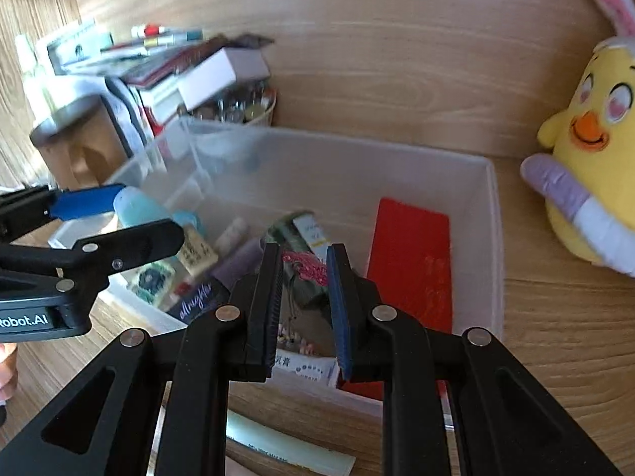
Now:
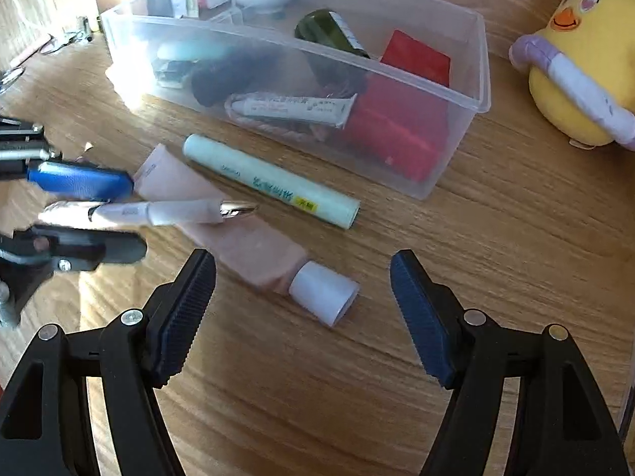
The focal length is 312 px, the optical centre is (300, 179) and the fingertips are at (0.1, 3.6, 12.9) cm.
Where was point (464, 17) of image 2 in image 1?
[468, 168]
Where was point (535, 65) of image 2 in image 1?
[556, 206]
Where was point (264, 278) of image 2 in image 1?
out of view
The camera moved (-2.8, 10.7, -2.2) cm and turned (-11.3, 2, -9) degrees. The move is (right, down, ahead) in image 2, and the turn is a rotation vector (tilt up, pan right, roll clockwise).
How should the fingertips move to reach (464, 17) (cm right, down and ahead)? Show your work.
Same point in image 1: (468, 168)
Lens distortion: too large to triangulate
Estimated depth ≈ 20.5 cm
Right of the camera ≈ 13.5 cm
Down from the camera ≈ -13.3 cm
From the fingertips = (right, down, depth) − fingertips = (13.5, -13.3, 20.5) − (0.1, 3.6, 12.9) = (13.4, -16.9, 7.6) cm
Would the fingertips close on that exact spot? no
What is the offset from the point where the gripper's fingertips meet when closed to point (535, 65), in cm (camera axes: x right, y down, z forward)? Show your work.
Same point in image 1: (556, 206)
Lens distortion: too large to triangulate
Estimated depth ≈ 19.0 cm
Right of the camera ≈ 19.4 cm
Down from the camera ≈ -9.4 cm
From the fingertips = (right, down, depth) − fingertips = (19.4, -9.4, 19.0) − (0.1, 3.6, 12.9) = (19.3, -13.0, 6.1) cm
Would the fingertips close on that exact spot? no
